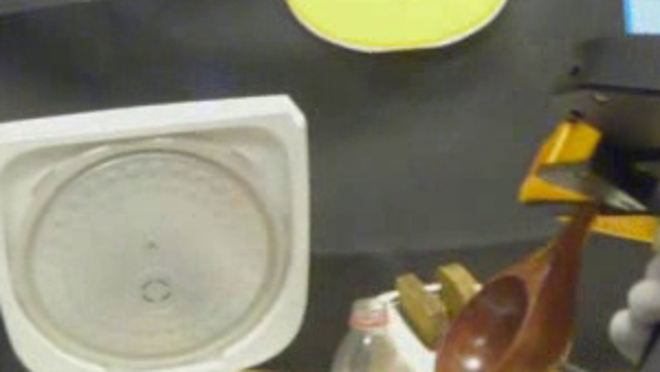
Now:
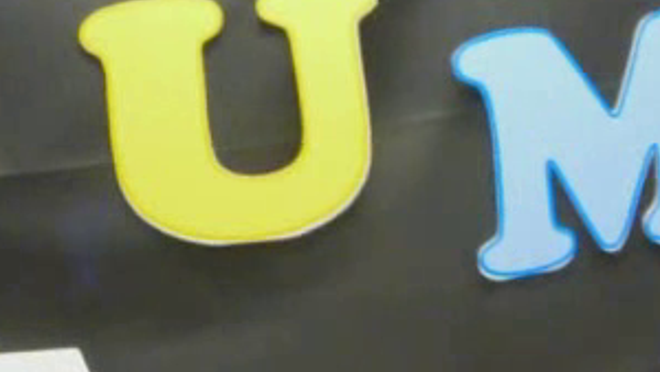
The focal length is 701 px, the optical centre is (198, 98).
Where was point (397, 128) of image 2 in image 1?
out of view
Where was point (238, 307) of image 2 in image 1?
[394, 113]
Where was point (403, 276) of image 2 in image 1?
[544, 87]
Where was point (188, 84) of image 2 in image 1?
out of view
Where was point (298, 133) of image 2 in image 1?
out of view
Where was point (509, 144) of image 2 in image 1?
out of view
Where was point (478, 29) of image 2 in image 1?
out of view
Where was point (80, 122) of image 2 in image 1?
out of view
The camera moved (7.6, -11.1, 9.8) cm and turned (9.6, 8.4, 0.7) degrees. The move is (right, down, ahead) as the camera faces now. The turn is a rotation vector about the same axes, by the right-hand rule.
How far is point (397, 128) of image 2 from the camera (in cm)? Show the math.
In image 1: out of view, so can't triangulate
Estimated depth ~ 79.2 cm
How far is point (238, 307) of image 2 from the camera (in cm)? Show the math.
In image 1: (394, 113)
Lens distortion: too large to triangulate
Estimated depth ~ 80.1 cm
